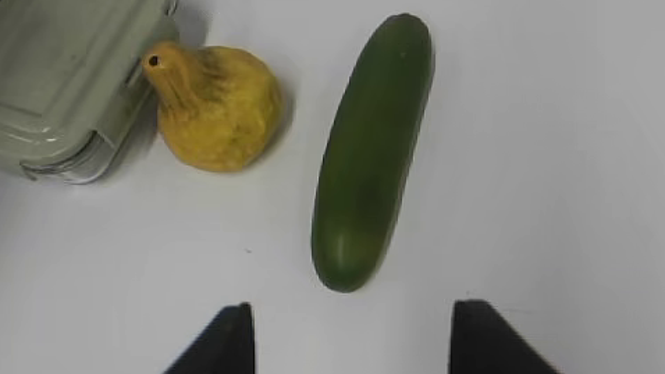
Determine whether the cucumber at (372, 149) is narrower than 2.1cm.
no
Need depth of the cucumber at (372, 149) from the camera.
36.7cm
